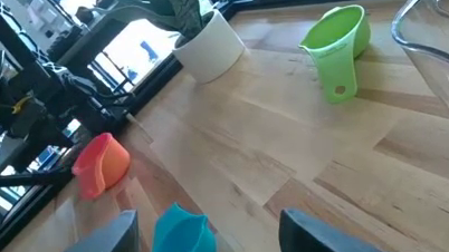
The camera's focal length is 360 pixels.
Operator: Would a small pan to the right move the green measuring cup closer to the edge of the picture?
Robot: No
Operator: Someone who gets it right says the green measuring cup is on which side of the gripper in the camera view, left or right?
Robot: Right
